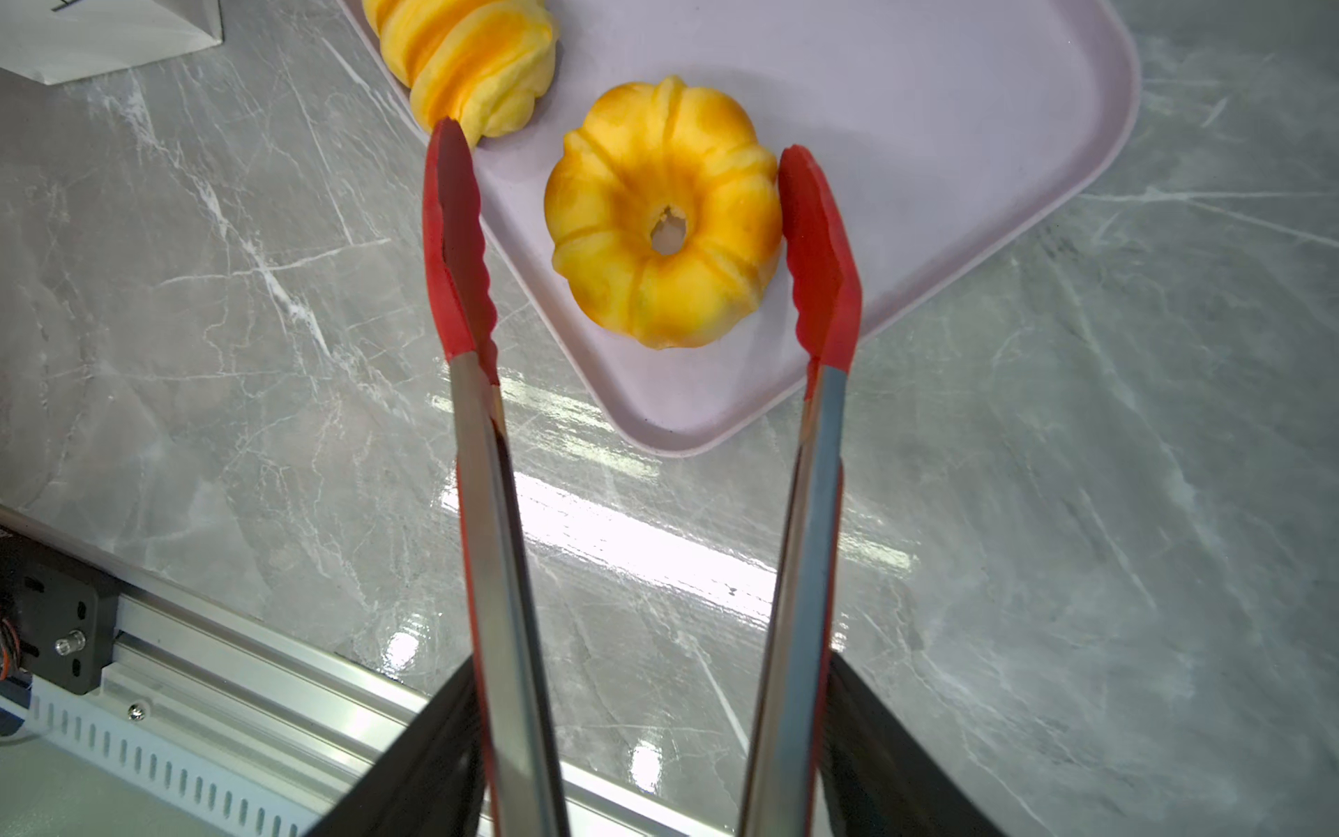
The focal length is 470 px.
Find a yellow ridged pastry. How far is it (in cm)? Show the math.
Position in the image: (662, 152)
Edge pixels: (547, 223), (779, 203)
Span in the image = sqrt((779 - 547)^2 + (223 - 203)^2) = 233 px
Physical span ≈ 7.8 cm
Depth = focal length * physical span / span in the image = 470 * 7.8 / 233 = 15.7 cm
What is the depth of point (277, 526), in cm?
25.1
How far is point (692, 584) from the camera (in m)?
0.215
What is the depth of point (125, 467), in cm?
26.4
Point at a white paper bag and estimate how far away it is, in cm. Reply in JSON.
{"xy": [123, 33], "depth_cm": 21.8}
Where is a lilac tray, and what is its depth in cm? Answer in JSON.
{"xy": [959, 109], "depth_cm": 17.6}
